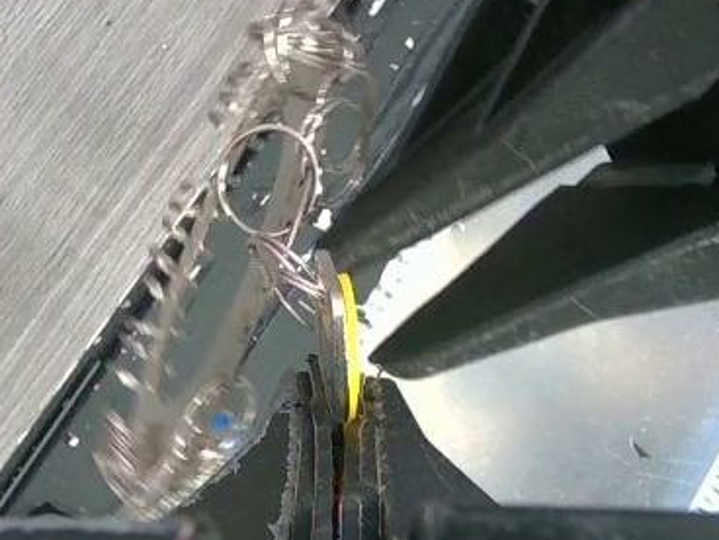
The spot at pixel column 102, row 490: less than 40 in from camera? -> yes
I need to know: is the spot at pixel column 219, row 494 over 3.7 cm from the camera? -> yes
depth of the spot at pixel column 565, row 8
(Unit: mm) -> It's about 148 mm away.
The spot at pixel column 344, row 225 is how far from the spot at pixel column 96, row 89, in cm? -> Looks like 27 cm.
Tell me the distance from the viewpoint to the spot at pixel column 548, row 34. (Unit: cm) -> Somewhere near 15 cm.
